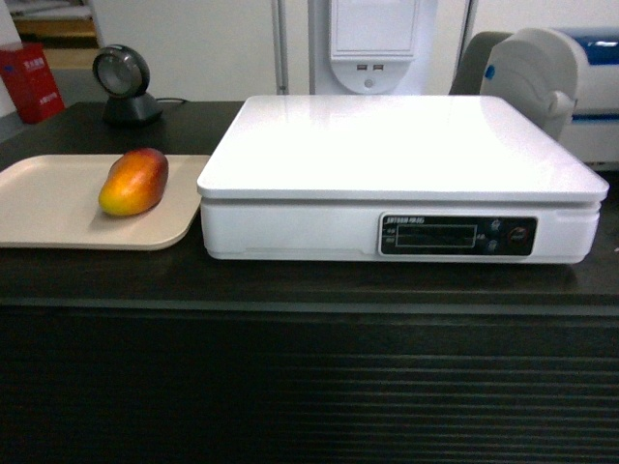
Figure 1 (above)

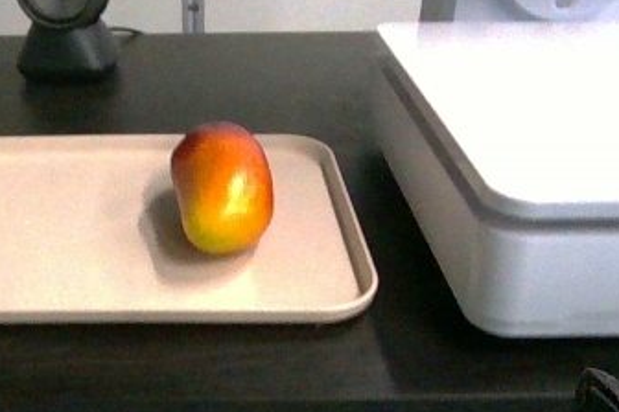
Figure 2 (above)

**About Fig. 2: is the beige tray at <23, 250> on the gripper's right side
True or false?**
false

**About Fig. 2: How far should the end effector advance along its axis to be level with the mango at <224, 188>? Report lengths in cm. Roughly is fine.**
30

